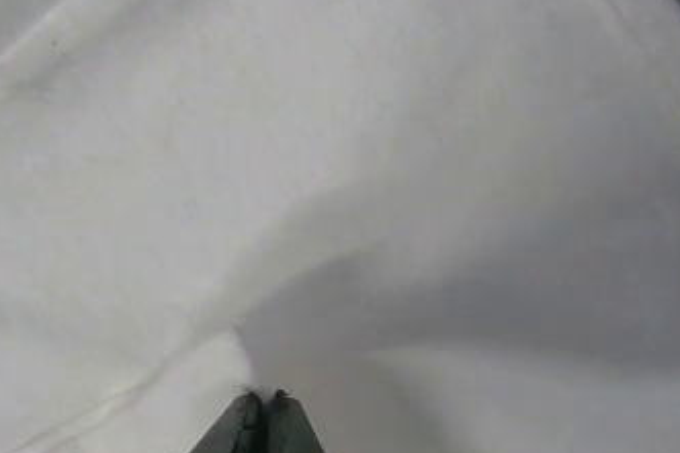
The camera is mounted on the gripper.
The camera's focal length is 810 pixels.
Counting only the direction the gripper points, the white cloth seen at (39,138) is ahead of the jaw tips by 6 centimeters.
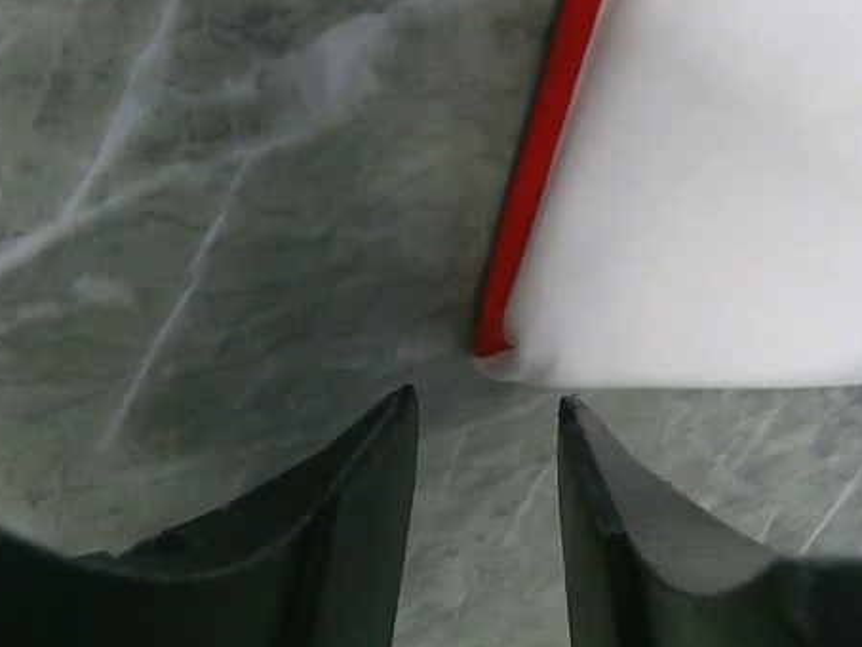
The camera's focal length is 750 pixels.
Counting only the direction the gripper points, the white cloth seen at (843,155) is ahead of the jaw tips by 7 centimeters.
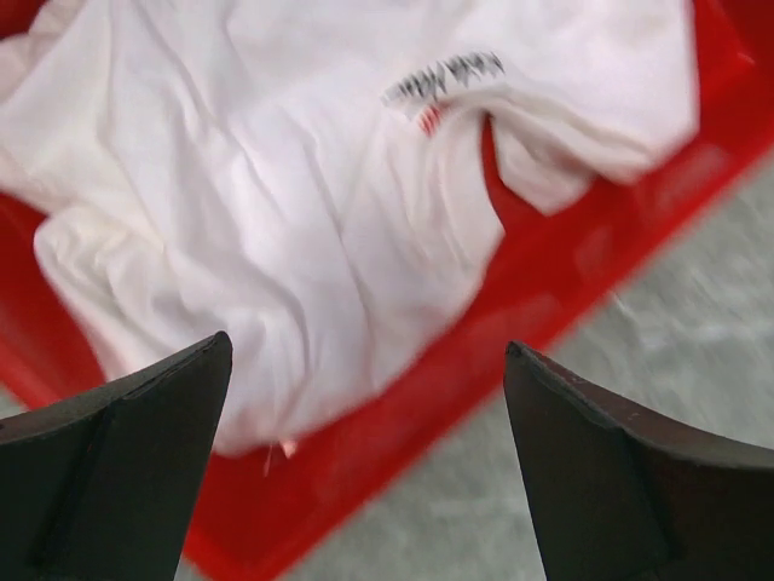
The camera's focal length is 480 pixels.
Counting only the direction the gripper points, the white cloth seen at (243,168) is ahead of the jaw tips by 12 centimeters.
